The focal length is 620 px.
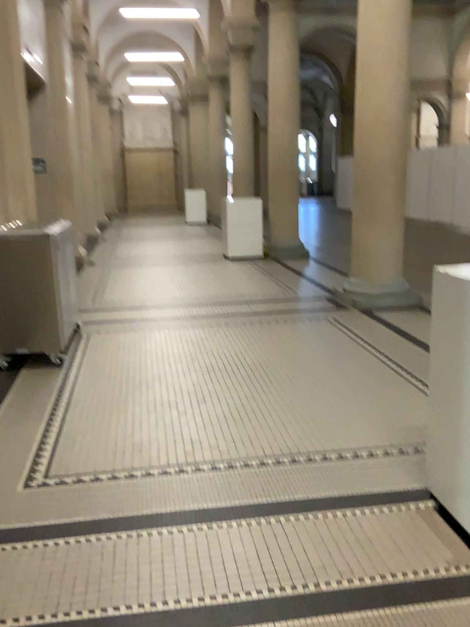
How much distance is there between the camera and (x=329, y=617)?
1.97 m

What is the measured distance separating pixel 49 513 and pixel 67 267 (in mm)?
2413

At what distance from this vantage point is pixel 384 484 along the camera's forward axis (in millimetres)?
2761

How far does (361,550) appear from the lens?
2304mm

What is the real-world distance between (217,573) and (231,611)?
8.0 inches

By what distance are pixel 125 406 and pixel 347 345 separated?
1975mm

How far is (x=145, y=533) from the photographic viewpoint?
244 cm

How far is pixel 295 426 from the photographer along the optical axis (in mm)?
3428

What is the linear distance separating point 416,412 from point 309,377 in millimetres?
840

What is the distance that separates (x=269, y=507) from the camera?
2613mm

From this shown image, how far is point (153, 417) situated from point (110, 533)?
1.18 m

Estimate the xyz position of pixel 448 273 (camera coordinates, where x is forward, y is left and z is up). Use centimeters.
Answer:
(237, -81, 15)

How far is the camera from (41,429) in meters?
3.46

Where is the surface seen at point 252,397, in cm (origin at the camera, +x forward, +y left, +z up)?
(389, -11, -53)

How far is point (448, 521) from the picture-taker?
2482 millimetres

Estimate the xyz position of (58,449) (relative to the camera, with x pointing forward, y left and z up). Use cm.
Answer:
(320, 92, -71)

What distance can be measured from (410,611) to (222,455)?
4.23 ft

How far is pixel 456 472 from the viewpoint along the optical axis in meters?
2.41
